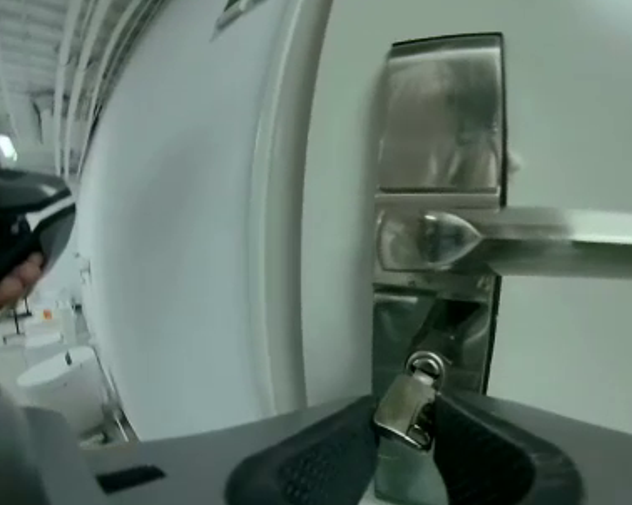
How far away from the viewer does the surface at (244,196) sit? Give it in m.
Answer:
approximately 0.308 m
Which is nearest the camera out of the surface at (614,385) and the surface at (315,323)?
Answer:
the surface at (614,385)
how far is the surface at (273,89) from the surface at (244,196) in real life
Give it in m.
Answer:
approximately 0.121 m
Tell me: the surface at (226,82) or the surface at (361,69), which is nearer the camera?
Answer:
the surface at (361,69)
If I'm looking through this camera, how far away is the surface at (273,89)? Give it in m.
Answer:
approximately 0.253 m
How far off is the surface at (448,355) from whoever took this picture? Give it in m.
Answer:
approximately 0.112 m
